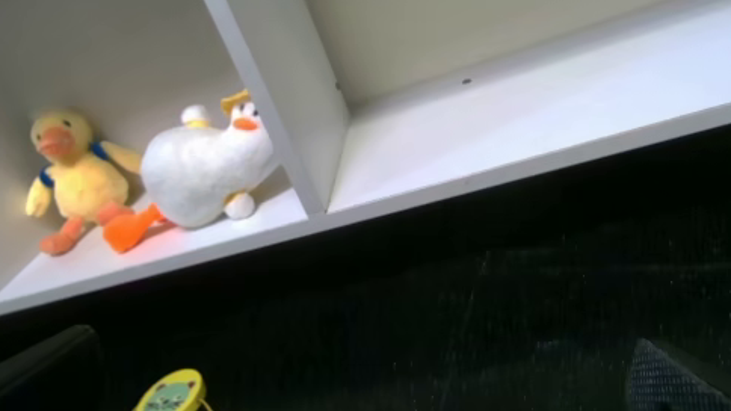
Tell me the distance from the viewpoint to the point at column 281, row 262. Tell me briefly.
I'd say 465 millimetres.
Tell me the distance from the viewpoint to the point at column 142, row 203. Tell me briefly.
I'd say 441 millimetres.
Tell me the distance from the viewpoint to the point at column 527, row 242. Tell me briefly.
I'd say 369 millimetres.
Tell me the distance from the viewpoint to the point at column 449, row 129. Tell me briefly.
I'd say 369 millimetres.
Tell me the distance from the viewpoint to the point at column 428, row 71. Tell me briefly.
I'd say 477 millimetres.
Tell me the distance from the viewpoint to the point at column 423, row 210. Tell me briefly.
I'd say 444 millimetres.
